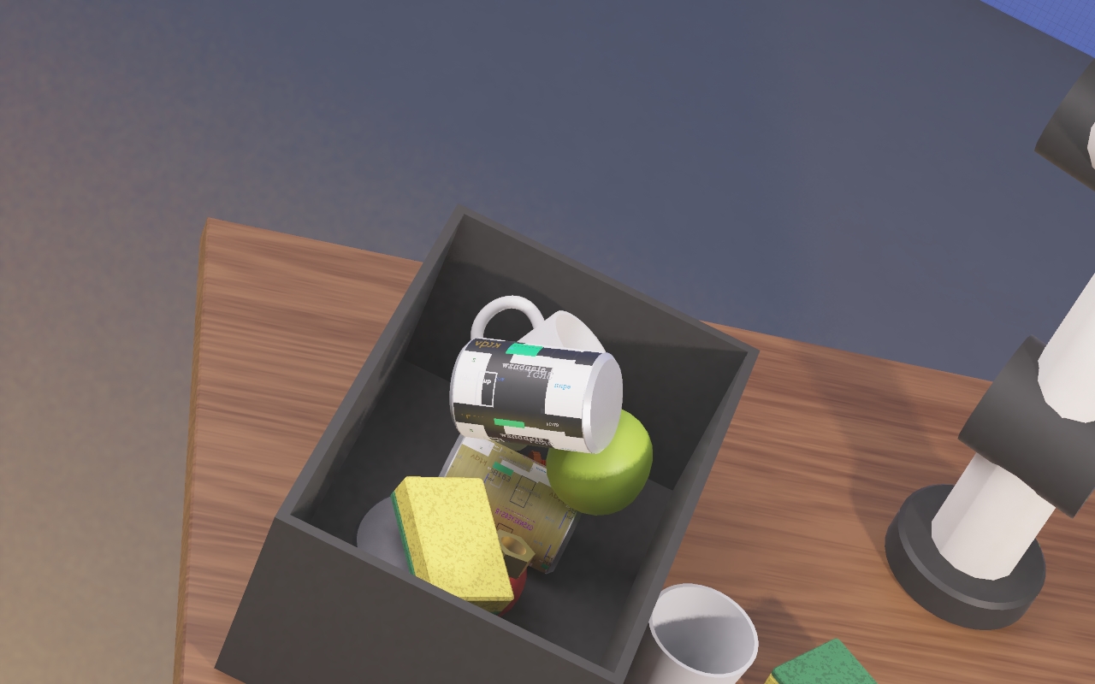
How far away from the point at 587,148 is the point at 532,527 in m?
1.805

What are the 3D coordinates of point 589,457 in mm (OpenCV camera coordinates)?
(31, 85, 2070)

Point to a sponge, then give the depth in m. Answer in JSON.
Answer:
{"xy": [452, 539], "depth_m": 2.010}

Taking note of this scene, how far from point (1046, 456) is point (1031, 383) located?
2.25 inches

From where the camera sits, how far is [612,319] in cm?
219.2

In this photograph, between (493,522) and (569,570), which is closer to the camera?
(493,522)

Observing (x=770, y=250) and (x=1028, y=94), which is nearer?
(x=770, y=250)

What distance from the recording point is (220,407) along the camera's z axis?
2187 mm

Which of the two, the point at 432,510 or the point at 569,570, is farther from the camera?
the point at 569,570

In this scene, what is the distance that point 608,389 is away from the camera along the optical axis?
2.042 m

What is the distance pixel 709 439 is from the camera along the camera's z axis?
2113mm

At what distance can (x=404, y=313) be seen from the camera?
2.075 meters

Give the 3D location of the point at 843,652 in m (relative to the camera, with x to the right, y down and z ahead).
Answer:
(0.227, 0.239, 2.168)

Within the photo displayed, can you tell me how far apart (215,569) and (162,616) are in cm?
103.0

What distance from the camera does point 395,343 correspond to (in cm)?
211.6

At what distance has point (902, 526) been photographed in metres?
2.295

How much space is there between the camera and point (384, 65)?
386.2cm

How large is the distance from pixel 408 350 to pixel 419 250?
135.3 centimetres
